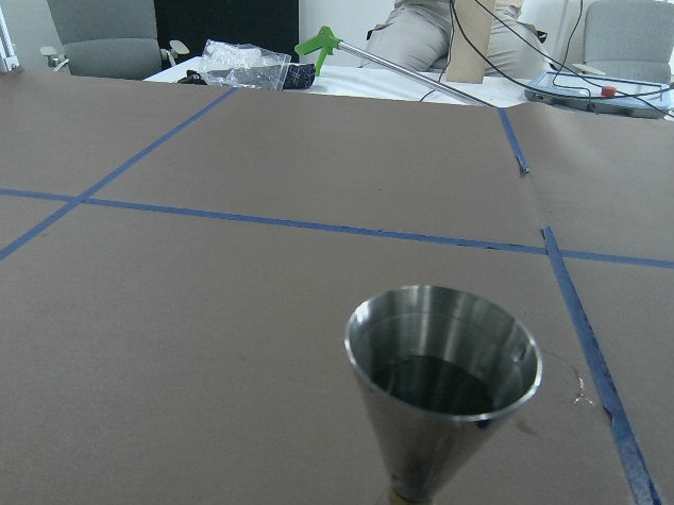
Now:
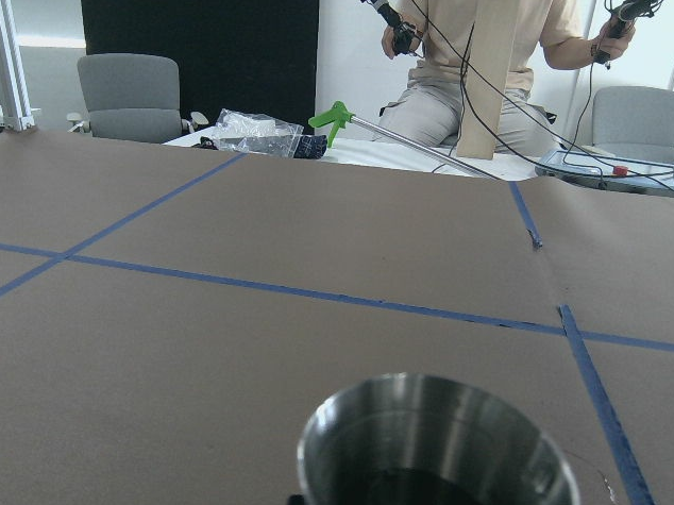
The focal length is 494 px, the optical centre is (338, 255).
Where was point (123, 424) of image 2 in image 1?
[166, 345]
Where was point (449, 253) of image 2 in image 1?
[441, 183]
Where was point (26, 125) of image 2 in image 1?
[11, 66]
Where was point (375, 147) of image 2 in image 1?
[364, 74]
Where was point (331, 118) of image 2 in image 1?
[317, 45]
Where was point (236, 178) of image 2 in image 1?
[231, 114]
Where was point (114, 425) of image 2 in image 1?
[158, 346]
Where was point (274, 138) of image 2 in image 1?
[262, 69]
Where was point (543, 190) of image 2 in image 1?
[531, 117]
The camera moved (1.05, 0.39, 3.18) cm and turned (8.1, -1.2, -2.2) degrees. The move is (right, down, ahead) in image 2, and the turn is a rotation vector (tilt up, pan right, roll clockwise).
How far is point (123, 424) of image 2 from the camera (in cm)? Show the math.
In image 1: (166, 345)
Lens distortion: small
With the camera's turn undone = (166, 345) rotated by (-8.1, 1.2, 2.2) degrees = (167, 412)
Shift in x = 167 − 123 = 44 px
Pixels from centre = 167 − 338 = -171 px
Depth = (focal length × move right − pixels from centre × move ahead) / shift = (494 × 1.05 − (-171) × 3.18) / 44 = (518.7 − (-543.78)) / 44 = 1062.48 / 44 = 24.1 cm
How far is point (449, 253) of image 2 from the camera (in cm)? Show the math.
In image 1: (441, 183)
Lens distortion: small
With the camera's turn undone = (441, 183) rotated by (-8.1, 1.2, 2.2) degrees = (452, 257)
Shift in y = 257 − 253 = 4 px, too small to triangulate
Estimated depth ≈ 46.1 cm
